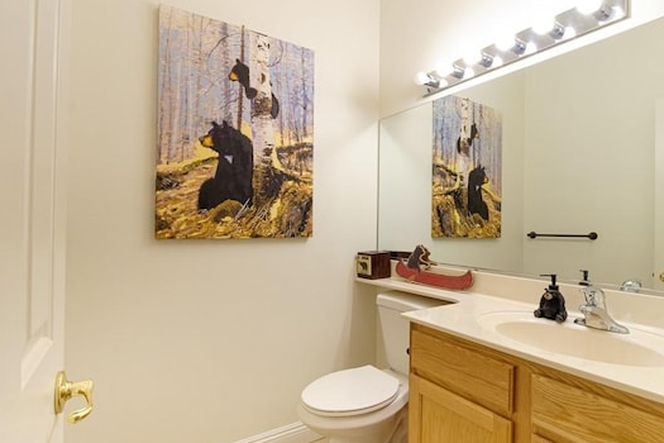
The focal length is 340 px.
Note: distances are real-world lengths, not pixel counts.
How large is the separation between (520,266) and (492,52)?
98 cm

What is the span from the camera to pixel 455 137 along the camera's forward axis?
1.77 metres

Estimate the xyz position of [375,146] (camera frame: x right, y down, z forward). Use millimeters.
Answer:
(279, -481, 2173)

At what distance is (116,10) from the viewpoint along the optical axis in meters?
1.43

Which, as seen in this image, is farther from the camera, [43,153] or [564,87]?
[564,87]

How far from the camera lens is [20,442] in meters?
0.41

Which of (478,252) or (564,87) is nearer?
(564,87)

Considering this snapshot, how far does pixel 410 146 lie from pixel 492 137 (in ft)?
1.69

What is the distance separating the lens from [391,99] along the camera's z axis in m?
2.12

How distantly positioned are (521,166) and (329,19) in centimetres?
136

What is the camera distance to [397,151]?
2.09 metres

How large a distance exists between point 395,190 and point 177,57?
1326mm

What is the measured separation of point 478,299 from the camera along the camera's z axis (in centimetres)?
147

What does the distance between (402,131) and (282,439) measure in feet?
6.06

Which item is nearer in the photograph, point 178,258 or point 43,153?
point 43,153

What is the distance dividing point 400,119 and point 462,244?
859 millimetres

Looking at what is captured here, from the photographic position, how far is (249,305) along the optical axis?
1.72m

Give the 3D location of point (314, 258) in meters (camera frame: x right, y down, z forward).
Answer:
(-0.10, 0.21, 1.91)

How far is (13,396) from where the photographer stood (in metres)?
0.39

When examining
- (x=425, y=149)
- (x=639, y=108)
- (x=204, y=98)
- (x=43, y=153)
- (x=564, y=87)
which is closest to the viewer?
(x=43, y=153)

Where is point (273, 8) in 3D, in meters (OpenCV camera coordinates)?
(-0.30, -1.11, 1.80)

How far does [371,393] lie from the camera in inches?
56.7

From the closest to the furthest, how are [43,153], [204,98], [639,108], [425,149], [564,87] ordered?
1. [43,153]
2. [639,108]
3. [564,87]
4. [204,98]
5. [425,149]
